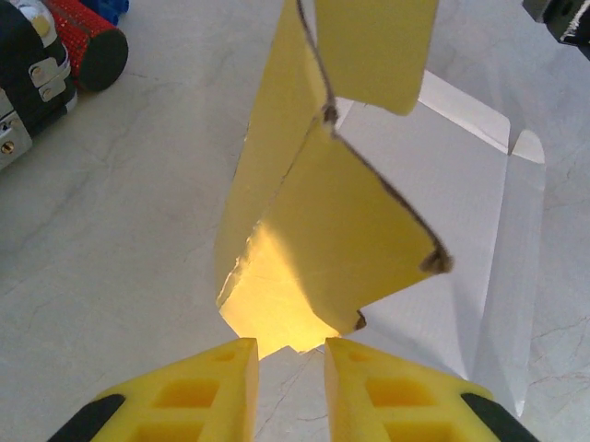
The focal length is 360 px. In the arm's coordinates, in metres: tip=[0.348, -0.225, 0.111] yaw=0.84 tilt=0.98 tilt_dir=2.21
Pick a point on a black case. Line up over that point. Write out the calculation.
Black case: pixel (38, 89)
Spot straight below the gripper: (238, 385)
Offset right in the picture ~ -0.106 m
Offset up in the picture ~ 0.118 m
Picture right, in the arm's axes = (cos(yaw), sin(yaw)) = (cos(0.84), sin(0.84)) = (0.667, 0.745)
Picture up, in the arm's axes = (-sin(yaw), cos(yaw)) = (-0.745, 0.667)
Move = offset right * picture right + offset up * picture up = -0.106 * (0.667, 0.745) + 0.118 * (-0.745, 0.667) = (-0.159, 0.000) m
New position = tip + move = (0.348, -0.225) + (-0.159, 0.000) = (0.189, -0.225) m
Distance to move = sqrt((-0.159)**2 + 0.000**2) = 0.159 m
Lined up to begin with (within 0.02 m)? 0.159 >= 0.02, so no
